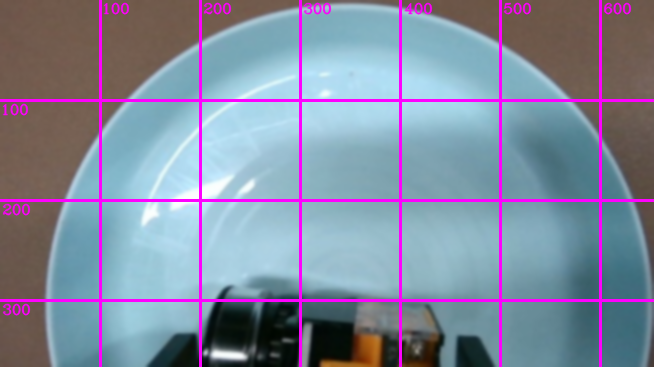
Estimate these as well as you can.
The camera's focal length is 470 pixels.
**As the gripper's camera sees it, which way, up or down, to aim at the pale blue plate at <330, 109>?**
Up, in its own frame.

